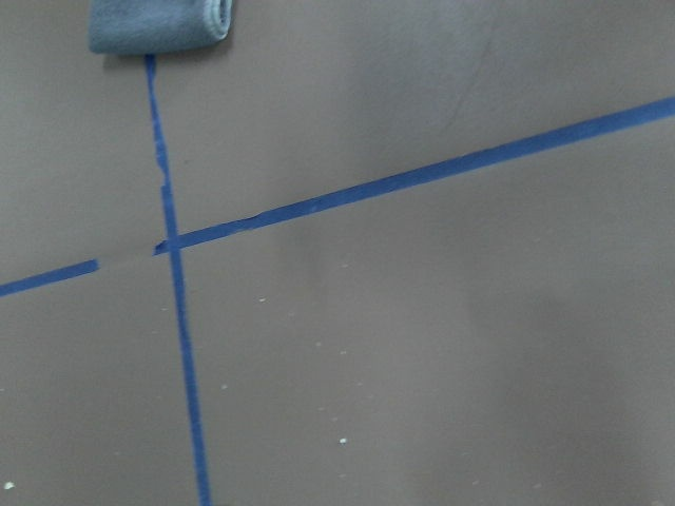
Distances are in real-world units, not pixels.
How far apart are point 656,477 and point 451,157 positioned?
0.677 ft

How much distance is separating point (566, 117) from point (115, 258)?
0.33 metres

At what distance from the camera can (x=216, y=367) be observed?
0.34 m

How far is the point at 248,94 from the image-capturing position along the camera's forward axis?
1.142 feet

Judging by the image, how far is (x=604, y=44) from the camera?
275mm

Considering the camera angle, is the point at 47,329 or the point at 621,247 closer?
the point at 621,247

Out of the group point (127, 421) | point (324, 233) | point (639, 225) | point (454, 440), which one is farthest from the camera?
point (127, 421)

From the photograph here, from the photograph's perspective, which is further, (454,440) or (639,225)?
(454,440)

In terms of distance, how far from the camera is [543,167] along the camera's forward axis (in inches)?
11.11

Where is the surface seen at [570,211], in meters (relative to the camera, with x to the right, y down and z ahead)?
(0.131, -0.023, 0.276)

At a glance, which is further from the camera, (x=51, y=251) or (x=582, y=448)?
(x=51, y=251)

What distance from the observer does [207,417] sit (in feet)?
1.13

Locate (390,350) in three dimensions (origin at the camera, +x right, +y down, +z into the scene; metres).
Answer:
(0.032, 0.062, 0.304)

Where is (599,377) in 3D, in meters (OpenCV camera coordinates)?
(0.143, 0.069, 0.266)

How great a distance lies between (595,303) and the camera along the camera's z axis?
269 mm

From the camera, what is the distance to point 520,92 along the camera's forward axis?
0.946 feet

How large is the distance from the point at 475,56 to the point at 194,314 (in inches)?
10.09

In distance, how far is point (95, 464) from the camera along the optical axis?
14.72 inches

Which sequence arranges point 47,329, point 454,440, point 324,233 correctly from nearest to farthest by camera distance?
point 454,440, point 324,233, point 47,329

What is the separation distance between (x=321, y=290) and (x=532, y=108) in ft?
0.56

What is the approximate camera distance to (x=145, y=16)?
1.184 feet

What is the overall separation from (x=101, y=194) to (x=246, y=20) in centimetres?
17.5

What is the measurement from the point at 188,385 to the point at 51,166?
0.22 metres
